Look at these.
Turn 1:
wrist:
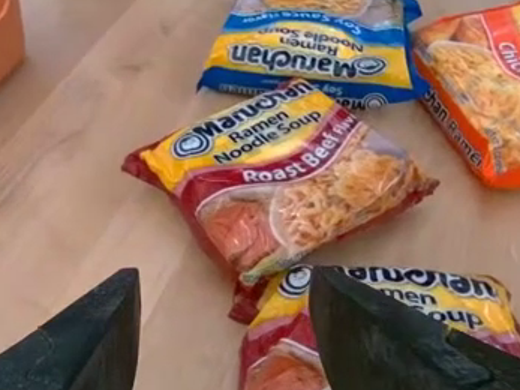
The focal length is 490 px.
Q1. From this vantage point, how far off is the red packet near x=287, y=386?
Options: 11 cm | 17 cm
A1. 17 cm

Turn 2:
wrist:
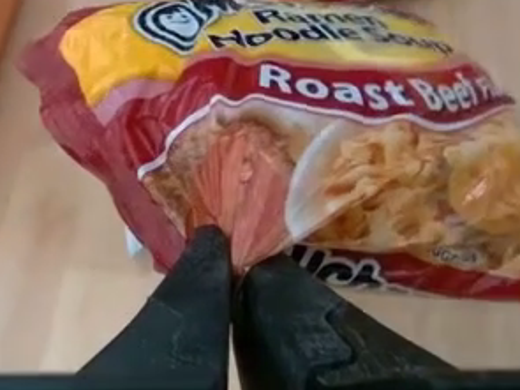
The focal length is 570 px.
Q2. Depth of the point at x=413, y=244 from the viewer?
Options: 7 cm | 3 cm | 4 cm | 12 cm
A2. 12 cm

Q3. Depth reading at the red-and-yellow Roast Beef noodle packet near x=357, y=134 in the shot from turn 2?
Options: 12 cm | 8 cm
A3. 12 cm

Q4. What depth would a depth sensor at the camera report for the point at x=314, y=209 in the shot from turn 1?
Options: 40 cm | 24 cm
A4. 24 cm

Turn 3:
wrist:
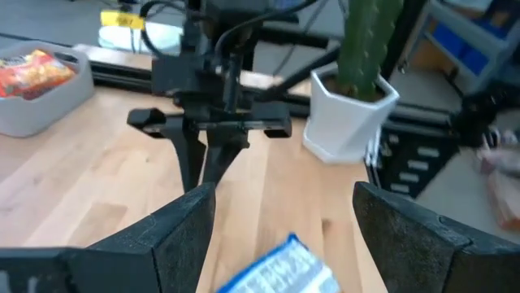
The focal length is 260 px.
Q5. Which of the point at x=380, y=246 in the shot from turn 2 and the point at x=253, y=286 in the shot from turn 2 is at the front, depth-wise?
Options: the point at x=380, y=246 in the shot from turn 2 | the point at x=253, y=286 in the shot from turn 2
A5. the point at x=253, y=286 in the shot from turn 2

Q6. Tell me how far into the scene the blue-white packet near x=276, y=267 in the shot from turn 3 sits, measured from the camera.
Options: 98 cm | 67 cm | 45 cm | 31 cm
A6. 31 cm

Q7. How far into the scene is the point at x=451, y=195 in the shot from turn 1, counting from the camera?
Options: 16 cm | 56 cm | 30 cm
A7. 30 cm

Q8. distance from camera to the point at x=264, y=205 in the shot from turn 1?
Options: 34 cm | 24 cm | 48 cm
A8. 24 cm

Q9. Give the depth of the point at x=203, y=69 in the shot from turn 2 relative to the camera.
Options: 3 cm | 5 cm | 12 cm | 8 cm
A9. 12 cm

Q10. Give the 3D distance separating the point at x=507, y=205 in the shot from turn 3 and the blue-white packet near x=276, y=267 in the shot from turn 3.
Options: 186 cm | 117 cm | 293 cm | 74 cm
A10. 186 cm

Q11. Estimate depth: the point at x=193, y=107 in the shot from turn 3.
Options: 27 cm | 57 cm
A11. 27 cm

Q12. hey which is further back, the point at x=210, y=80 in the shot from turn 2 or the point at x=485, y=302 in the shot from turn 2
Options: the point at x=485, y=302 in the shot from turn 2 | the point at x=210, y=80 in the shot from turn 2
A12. the point at x=485, y=302 in the shot from turn 2

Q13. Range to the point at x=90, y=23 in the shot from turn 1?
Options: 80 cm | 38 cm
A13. 38 cm

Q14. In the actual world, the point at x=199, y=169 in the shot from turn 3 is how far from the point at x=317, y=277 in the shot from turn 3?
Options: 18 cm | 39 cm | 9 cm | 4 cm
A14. 18 cm

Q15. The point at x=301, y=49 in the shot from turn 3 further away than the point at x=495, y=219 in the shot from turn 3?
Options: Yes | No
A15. No

